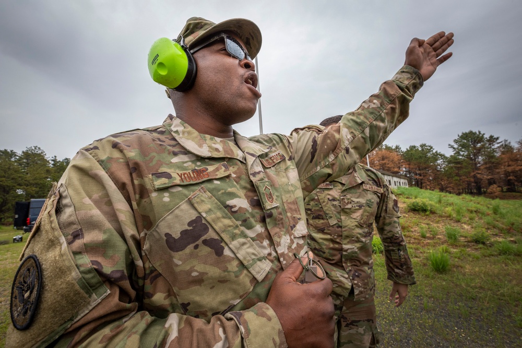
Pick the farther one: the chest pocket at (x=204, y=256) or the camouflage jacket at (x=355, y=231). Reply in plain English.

Comparing the chest pocket at (x=204, y=256) with the camouflage jacket at (x=355, y=231), the object at greater depth is the camouflage jacket.

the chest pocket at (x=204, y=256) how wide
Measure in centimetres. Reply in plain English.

The real width of the chest pocket at (x=204, y=256) is roughly 15.3 centimetres.

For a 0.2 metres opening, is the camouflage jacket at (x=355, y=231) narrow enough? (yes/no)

no

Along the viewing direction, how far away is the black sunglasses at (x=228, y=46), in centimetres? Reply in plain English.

The black sunglasses at (x=228, y=46) sits 69.6 centimetres from the camera.

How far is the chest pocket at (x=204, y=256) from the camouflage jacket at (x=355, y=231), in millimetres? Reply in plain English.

The 3D distance between the chest pocket at (x=204, y=256) and the camouflage jacket at (x=355, y=231) comes to 875 millimetres.

